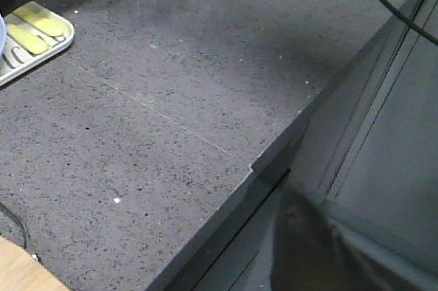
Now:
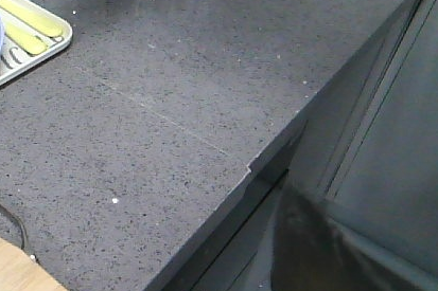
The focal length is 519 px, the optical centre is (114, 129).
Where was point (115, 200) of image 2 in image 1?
[116, 200]
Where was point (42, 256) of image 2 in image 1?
[44, 256]
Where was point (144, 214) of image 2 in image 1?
[146, 214]
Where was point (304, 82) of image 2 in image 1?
[306, 81]
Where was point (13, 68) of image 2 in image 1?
[15, 67]
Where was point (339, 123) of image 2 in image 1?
[340, 123]
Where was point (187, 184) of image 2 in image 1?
[189, 184]
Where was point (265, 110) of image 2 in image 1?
[267, 110]
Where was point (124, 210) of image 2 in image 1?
[126, 209]
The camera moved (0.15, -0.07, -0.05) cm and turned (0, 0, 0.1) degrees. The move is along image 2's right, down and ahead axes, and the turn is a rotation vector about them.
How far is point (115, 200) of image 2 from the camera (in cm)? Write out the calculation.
In image 1: (116, 200)
Lens distortion: small
With the camera's turn undone = (116, 200) rotated by (0, 0, -0.1) degrees = (116, 200)
Disparity in x = 116 - 115 = 1 px, too small to triangulate
Estimated depth ≈ 42.7 cm
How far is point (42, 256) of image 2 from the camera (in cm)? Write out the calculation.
In image 1: (44, 256)
Lens distortion: small
With the camera's turn undone = (44, 256) rotated by (0, 0, -0.1) degrees = (44, 256)
Disparity in x = 44 - 42 = 2 px, too small to triangulate
Estimated depth ≈ 38.8 cm
